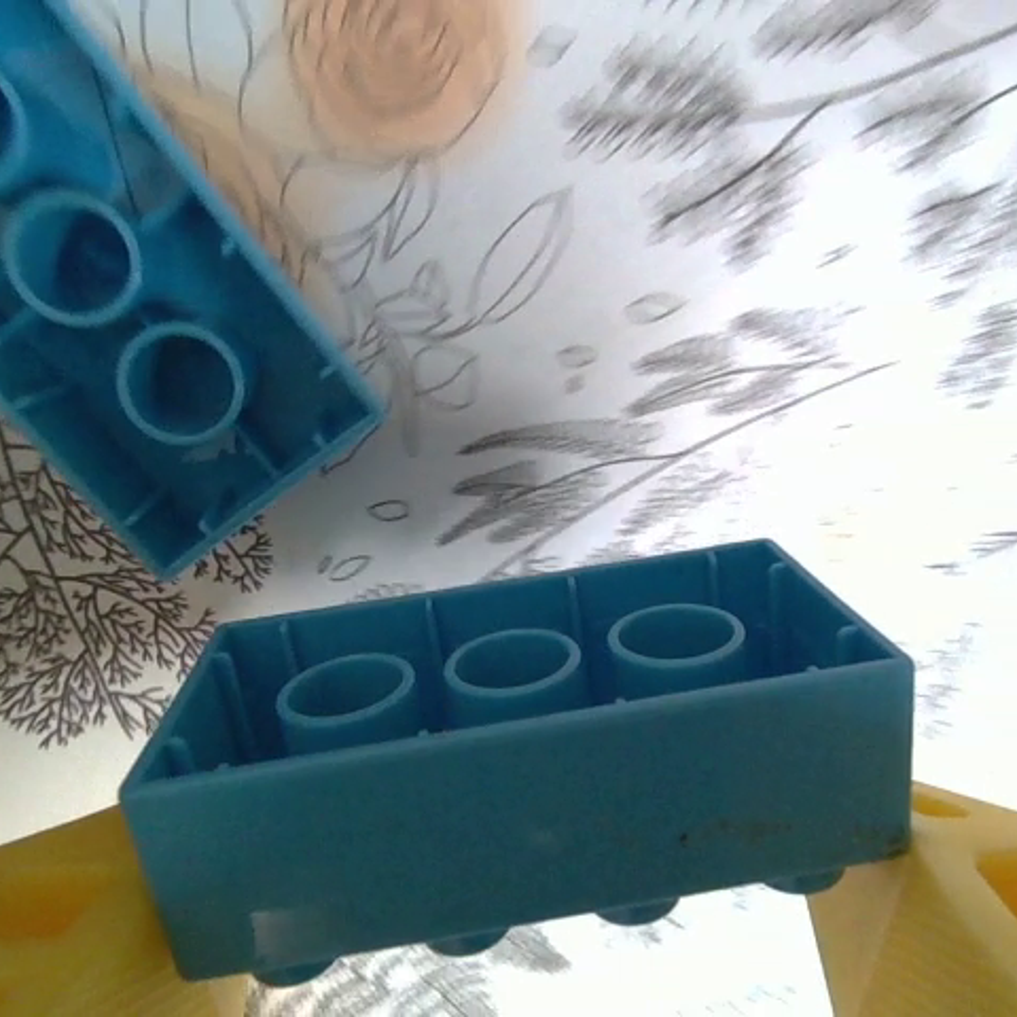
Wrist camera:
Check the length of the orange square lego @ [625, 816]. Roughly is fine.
Not in frame.

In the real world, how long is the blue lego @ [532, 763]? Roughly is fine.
0.06 m.

